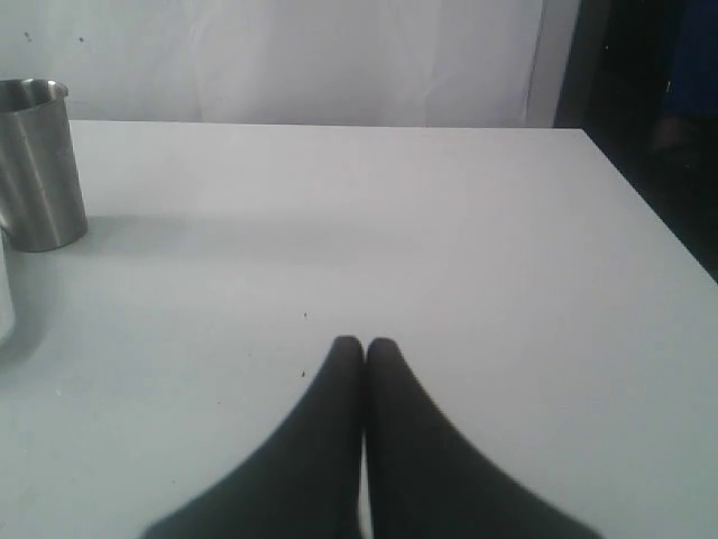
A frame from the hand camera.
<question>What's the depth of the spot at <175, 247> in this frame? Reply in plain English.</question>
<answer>Roughly 475 millimetres from the viewpoint.</answer>
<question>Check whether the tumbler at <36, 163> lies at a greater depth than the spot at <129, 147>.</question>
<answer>No</answer>
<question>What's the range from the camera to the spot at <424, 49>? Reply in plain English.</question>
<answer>The depth is 681 millimetres.</answer>
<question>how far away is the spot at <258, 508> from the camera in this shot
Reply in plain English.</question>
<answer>About 60 millimetres.</answer>
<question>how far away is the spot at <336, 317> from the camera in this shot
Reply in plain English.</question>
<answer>Maybe 400 millimetres.</answer>
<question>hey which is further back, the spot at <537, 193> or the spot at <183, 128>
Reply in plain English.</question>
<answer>The spot at <183, 128>, by depth.</answer>
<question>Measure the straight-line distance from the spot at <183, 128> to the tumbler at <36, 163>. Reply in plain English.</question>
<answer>Straight line: 300 millimetres.</answer>
